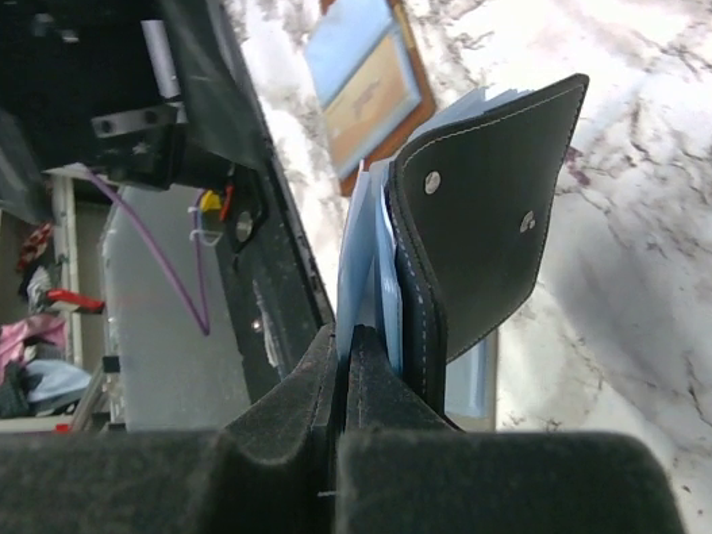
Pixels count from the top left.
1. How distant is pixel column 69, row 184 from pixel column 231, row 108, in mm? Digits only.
2889
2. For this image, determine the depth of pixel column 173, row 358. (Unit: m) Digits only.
0.675
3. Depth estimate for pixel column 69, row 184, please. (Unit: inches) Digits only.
106.2
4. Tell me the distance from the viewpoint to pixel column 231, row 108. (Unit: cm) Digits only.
19.3
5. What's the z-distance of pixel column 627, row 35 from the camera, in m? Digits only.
0.241
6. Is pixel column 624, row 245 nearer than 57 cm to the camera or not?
yep
